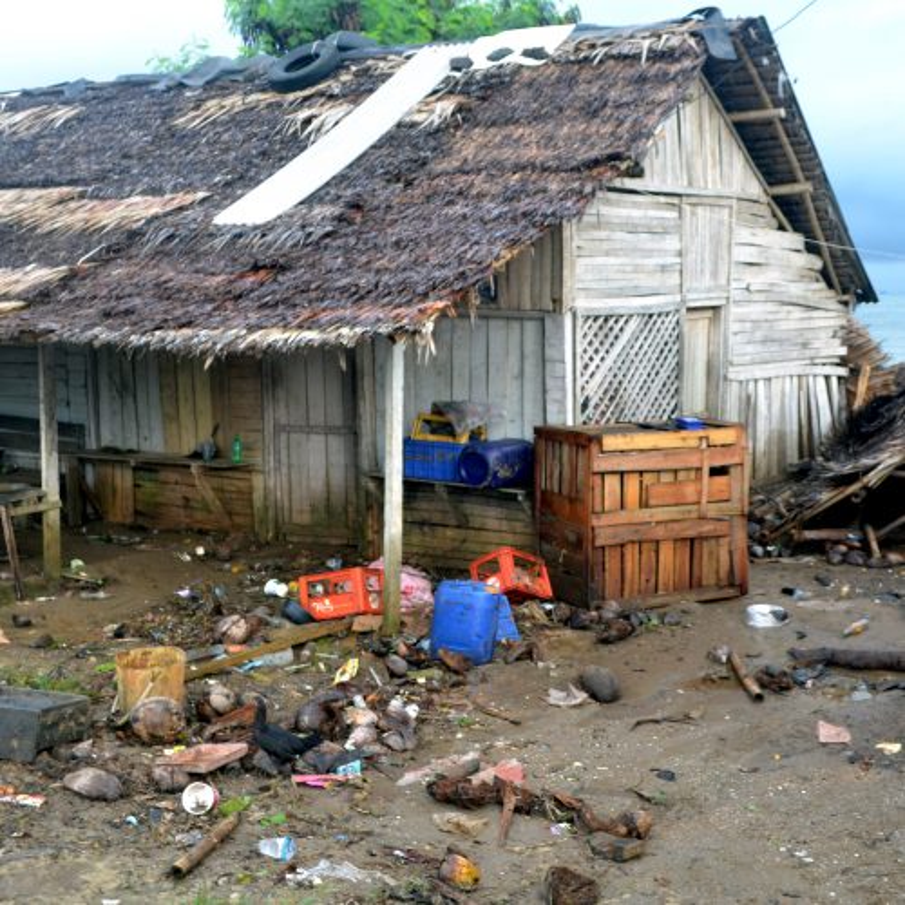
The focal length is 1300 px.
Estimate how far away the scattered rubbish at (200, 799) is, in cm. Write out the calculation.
Edge pixels: (180, 798), (218, 798)
Real span: about 18.9 cm
Span in the image = 218 - 180 = 38 px
Depth = focal length * real span / span in the image = 1300 * 18.9 / 38 = 646.6 cm
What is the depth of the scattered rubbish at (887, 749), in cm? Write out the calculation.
Edge pixels: (874, 747), (902, 747)
Real span: about 15.6 cm
Span in the image = 902 - 874 = 28 px
Depth = focal length * real span / span in the image = 1300 * 15.6 / 28 = 724.3 cm
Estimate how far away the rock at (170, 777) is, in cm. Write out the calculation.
Edge pixels: (150, 779), (190, 779)
Real span: about 20.4 cm
Span in the image = 190 - 150 = 40 px
Depth = focal length * real span / span in the image = 1300 * 20.4 / 40 = 663.0 cm
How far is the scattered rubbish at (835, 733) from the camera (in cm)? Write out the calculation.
Edge pixels: (816, 730), (851, 740)
Real span: about 20.8 cm
Span in the image = sqrt((851 - 816)^2 + (740 - 730)^2) = 36 px
Depth = focal length * real span / span in the image = 1300 * 20.8 / 36 = 751.1 cm
